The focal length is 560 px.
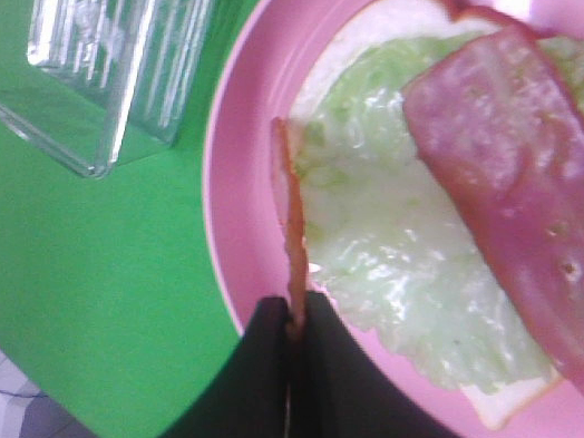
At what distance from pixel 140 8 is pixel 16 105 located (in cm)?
10.1

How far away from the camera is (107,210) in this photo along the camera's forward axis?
0.31 metres

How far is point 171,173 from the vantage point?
0.911 ft

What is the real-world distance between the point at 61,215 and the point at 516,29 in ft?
0.88

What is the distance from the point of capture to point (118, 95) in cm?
21.7

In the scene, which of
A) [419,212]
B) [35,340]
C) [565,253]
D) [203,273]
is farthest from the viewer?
[35,340]

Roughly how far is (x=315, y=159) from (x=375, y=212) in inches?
1.13

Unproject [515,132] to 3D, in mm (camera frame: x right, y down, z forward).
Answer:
(64, -25, 161)

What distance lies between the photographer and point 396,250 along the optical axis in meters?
0.19

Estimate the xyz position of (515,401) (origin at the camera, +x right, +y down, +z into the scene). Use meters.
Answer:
(0.072, 0.059, 0.187)

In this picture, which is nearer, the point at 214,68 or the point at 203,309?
the point at 214,68

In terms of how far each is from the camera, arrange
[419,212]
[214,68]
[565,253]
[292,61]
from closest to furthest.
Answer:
[565,253], [419,212], [292,61], [214,68]

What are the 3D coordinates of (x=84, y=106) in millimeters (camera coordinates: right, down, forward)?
(-108, -59, 287)

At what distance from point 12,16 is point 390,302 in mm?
256

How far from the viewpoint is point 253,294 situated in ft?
0.77

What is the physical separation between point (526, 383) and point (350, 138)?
9.7cm

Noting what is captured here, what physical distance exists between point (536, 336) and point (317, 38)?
0.410 ft

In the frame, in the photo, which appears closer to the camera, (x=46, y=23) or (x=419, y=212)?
(x=419, y=212)

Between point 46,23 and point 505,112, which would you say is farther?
point 46,23

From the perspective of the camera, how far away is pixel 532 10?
6.90 inches

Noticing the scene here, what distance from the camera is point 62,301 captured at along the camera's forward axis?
34.6 centimetres

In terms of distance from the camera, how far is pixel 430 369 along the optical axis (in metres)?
0.20

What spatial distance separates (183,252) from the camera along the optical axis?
285mm
